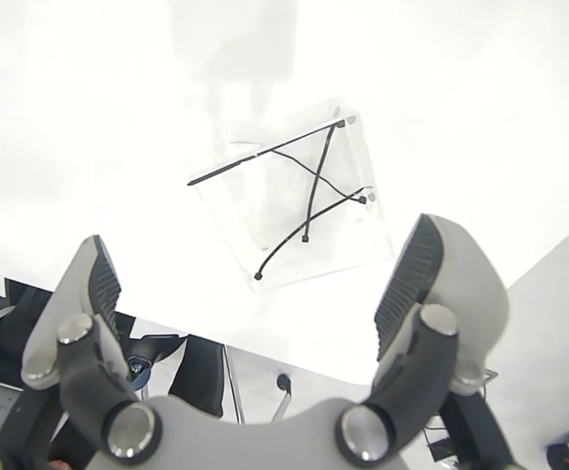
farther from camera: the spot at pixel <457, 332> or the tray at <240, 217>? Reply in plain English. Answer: The farther one is the tray at <240, 217>.
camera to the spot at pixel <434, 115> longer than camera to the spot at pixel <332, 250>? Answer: no
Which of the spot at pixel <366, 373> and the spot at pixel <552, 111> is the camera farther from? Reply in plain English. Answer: The spot at pixel <366, 373>, I'd say.
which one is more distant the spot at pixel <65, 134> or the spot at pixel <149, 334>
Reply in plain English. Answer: the spot at pixel <149, 334>
